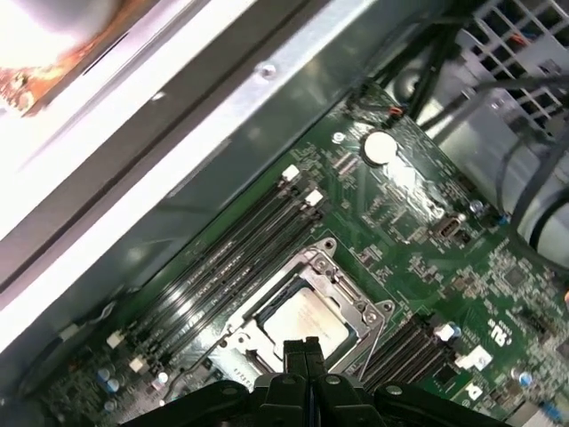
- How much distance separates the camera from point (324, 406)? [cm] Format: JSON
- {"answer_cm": 9.7}
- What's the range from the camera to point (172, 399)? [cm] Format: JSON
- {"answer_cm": 22.8}
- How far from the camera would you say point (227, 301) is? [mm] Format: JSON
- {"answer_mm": 227}
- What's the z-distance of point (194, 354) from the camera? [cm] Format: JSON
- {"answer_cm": 22.9}
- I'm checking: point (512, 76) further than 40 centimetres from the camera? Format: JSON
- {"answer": false}
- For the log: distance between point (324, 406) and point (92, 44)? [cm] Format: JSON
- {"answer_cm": 27.5}
